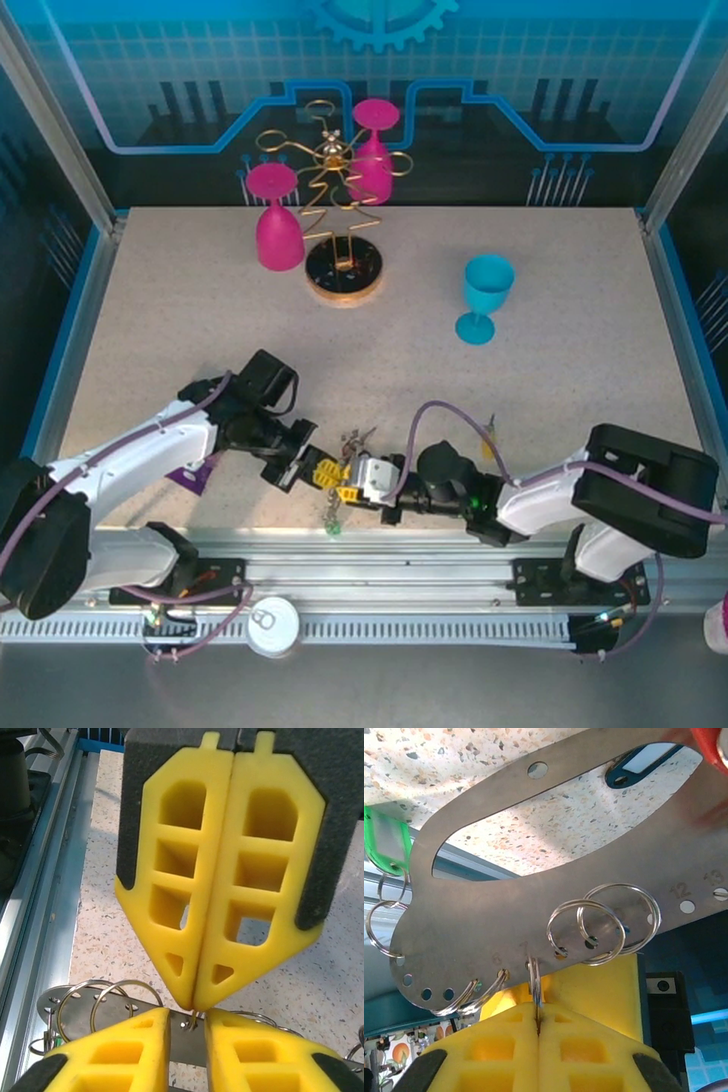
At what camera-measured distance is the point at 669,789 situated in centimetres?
16.7

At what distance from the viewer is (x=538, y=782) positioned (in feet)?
0.40

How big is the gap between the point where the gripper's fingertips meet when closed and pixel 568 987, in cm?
1.4

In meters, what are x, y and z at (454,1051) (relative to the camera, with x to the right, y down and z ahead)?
(-0.020, 0.030, 0.062)

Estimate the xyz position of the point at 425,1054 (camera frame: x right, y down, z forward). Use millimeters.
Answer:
(-26, 31, 61)

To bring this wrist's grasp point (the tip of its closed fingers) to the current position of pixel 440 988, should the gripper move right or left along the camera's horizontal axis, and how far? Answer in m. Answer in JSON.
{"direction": "left", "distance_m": 0.039}

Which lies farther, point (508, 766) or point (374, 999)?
point (374, 999)

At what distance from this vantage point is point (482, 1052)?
2.83 inches

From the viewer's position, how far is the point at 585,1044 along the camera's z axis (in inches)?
2.84

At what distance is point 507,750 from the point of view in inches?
4.43

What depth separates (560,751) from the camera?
4.60 inches

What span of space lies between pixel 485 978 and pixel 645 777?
12.6 centimetres

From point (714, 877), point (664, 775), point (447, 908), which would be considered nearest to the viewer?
point (714, 877)

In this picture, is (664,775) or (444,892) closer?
(444,892)

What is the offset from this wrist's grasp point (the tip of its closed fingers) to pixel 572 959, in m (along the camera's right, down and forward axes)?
(0.011, -0.017, 0.008)

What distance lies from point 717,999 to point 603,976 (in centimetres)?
67.3

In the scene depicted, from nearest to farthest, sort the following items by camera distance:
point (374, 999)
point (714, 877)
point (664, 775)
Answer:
point (714, 877), point (664, 775), point (374, 999)

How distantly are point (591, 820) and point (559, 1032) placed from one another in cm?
13.5

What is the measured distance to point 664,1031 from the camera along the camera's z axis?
143 mm

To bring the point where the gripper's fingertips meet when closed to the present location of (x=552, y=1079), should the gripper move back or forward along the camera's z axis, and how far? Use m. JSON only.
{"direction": "back", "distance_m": 0.039}

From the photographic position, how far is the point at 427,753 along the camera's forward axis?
0.10 metres

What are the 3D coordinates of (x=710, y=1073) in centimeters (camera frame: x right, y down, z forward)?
(34.9, 34.6, 63.3)

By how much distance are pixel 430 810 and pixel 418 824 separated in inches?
0.47

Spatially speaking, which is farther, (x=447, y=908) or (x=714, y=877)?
(x=447, y=908)

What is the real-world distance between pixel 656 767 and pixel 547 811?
0.06 meters

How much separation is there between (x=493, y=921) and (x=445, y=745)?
6.5 centimetres

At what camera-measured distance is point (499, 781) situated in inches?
4.82
